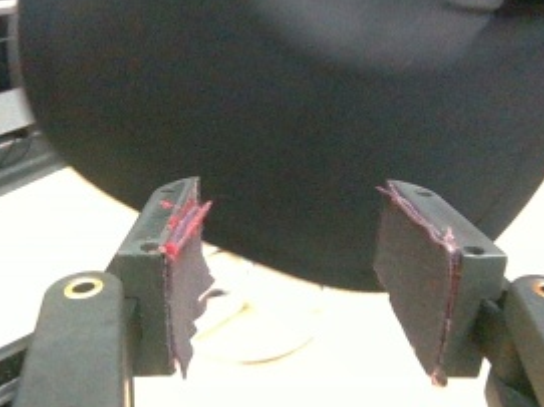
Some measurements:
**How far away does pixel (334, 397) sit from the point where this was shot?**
28.1 cm

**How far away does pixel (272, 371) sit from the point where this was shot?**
29.9 cm

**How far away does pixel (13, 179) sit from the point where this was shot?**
184.2 cm

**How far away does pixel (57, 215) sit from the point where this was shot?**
47.0 cm

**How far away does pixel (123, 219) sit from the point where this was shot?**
46.3 cm

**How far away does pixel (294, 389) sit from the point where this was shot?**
28.7 cm

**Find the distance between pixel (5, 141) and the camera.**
207.8 cm

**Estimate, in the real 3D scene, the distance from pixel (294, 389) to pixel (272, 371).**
2.0 cm

